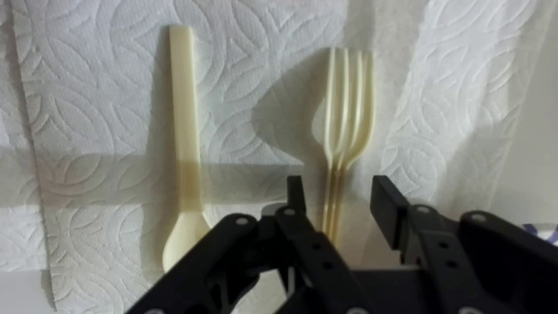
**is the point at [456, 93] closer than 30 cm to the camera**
Yes.

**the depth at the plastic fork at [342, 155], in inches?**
Close to 6.5 in.

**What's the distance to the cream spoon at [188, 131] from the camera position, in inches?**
I'd say 6.2 in.

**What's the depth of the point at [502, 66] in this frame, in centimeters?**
I'd say 16.3 cm.

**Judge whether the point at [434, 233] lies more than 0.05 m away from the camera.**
Yes.

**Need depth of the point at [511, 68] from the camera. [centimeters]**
The camera is 16.3 cm from the point at [511, 68].

